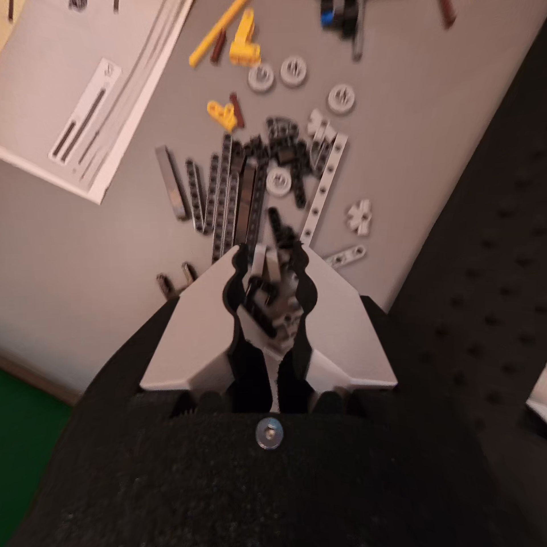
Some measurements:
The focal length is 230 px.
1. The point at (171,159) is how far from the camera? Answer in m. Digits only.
0.176
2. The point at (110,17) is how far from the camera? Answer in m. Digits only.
0.175
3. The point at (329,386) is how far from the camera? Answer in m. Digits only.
0.068
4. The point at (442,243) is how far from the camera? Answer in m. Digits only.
0.157
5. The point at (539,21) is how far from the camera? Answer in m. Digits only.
0.168
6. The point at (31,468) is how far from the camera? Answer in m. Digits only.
0.122
